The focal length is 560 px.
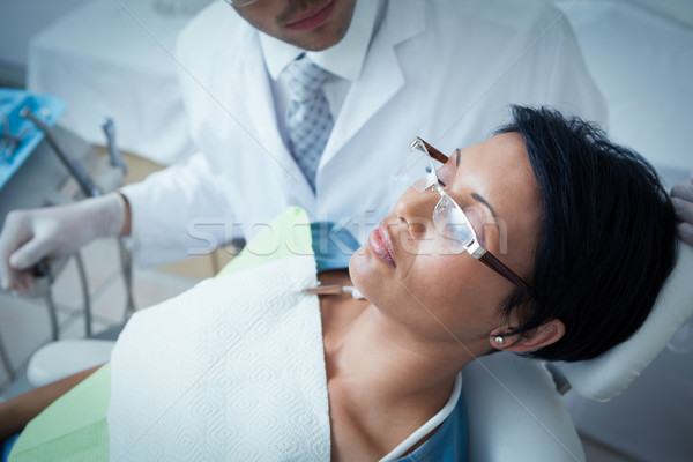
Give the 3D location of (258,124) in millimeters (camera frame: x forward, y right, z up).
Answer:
(1116, -177, 214)

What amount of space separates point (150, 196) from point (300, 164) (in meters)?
0.35

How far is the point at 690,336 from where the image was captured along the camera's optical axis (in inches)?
37.2

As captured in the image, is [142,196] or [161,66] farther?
[161,66]

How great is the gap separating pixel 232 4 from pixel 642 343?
769 mm

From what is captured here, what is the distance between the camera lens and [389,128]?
1089 mm

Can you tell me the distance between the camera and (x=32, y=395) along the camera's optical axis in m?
0.92

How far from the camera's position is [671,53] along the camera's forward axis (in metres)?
1.39

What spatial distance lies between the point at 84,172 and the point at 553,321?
3.23ft

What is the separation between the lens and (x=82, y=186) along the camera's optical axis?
1.20 metres

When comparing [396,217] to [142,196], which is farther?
[142,196]

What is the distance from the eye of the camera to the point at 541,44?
1038 millimetres

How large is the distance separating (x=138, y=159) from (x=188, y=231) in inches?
37.9

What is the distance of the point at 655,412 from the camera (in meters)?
1.23

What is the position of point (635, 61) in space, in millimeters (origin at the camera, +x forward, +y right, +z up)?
(1422, 739, 432)

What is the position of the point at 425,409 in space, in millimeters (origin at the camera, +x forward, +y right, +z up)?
(821, 117, -263)

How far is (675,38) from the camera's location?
4.55 ft

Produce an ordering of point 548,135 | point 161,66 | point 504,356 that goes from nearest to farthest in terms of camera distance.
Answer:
point 548,135
point 504,356
point 161,66

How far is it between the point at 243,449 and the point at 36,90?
1773 mm

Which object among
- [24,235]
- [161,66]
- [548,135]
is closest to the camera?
[548,135]

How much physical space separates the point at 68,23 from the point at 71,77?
19 centimetres

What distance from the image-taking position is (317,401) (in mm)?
815

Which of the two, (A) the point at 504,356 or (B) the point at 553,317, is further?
(A) the point at 504,356
